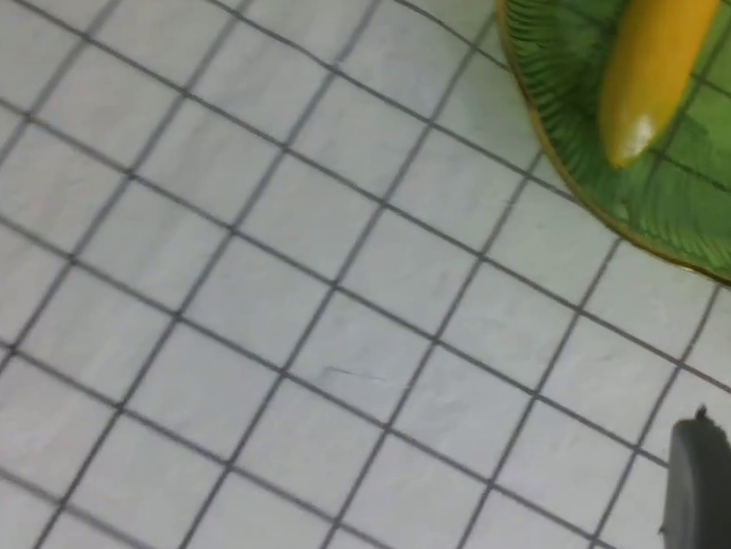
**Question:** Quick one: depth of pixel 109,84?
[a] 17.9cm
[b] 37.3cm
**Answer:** [b]

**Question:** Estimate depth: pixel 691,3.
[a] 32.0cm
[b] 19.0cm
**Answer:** [a]

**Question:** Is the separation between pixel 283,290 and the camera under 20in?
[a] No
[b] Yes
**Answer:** [b]

